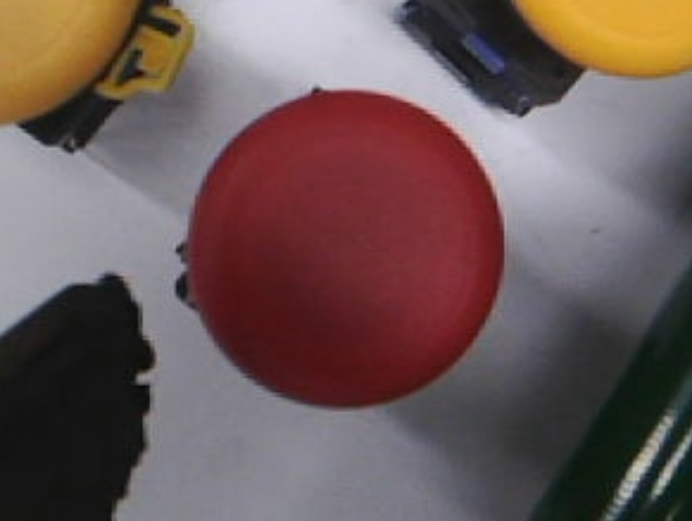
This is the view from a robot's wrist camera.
Operator: Distance from camera to the surface at <58, 334>: does it exceed 7.2 centimeters?
Robot: Yes
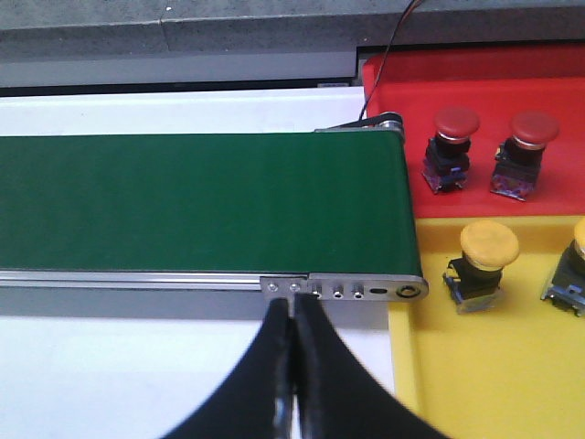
Operator: Distance from camera to the surface at <16, 303>: does it exceed 69 centimeters?
Robot: No
